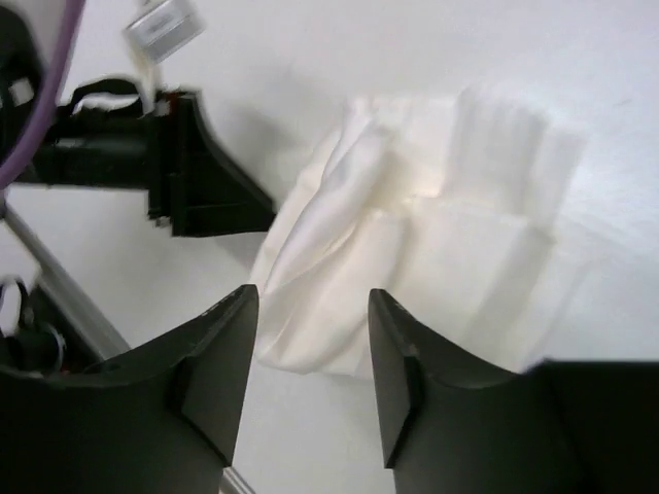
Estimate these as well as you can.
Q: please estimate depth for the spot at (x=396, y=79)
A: 14.3 in
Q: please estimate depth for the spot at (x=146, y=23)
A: 10.4 in
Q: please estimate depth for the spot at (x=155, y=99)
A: 11.0 in
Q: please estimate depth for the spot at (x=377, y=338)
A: 5.1 in
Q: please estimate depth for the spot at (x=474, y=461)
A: 2.2 in
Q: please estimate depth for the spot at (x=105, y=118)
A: 11.4 in
